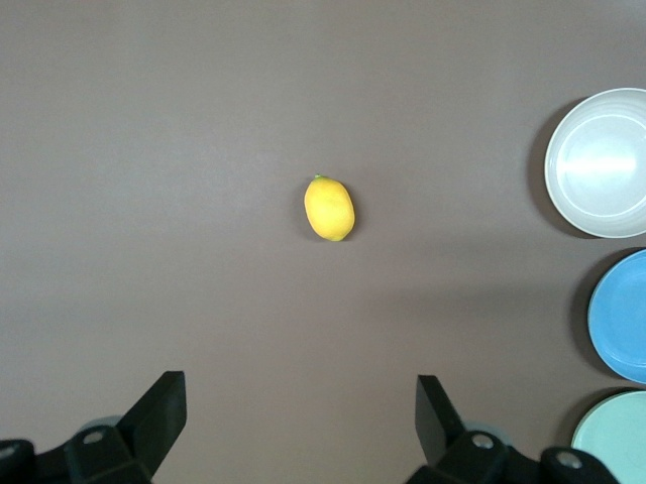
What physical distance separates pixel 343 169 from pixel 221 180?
0.18 metres

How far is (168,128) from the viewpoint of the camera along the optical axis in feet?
1.83

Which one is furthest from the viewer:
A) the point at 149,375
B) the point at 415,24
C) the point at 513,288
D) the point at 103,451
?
the point at 149,375

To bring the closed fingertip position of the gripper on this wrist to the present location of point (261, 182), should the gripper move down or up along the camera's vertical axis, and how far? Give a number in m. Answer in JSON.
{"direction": "up", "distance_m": 0.154}

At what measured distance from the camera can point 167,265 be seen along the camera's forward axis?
581 mm

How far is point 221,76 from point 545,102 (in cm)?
45.1

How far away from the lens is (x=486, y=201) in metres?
0.55

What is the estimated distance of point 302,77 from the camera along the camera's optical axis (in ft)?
1.78

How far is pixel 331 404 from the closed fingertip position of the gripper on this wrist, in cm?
46.7

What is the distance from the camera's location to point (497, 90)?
535 mm

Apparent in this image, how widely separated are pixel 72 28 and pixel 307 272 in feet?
1.58

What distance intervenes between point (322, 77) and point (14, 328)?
0.60 meters

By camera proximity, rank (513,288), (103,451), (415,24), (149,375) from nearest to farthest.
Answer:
(103,451) → (415,24) → (513,288) → (149,375)

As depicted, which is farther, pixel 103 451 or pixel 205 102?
pixel 205 102

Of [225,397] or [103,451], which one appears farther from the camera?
[225,397]

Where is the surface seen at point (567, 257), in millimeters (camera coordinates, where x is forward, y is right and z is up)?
(556, 346, -16)

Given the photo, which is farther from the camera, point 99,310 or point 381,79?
point 99,310

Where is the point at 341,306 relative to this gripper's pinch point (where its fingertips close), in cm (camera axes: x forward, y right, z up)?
(41.3, 3.3, -2.6)

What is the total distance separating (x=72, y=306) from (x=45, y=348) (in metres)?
0.08

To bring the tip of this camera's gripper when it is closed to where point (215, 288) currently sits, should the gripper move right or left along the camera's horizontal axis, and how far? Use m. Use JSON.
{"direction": "left", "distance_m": 0.154}

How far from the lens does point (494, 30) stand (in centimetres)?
52.7

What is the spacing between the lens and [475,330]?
57.3 cm

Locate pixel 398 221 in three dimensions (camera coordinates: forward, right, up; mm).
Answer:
(560, 103, 36)

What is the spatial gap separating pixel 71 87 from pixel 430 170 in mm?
528

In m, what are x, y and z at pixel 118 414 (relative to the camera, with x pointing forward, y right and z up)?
(0.611, -0.327, -0.266)

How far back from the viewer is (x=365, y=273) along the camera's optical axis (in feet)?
1.87

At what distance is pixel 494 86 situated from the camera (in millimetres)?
535
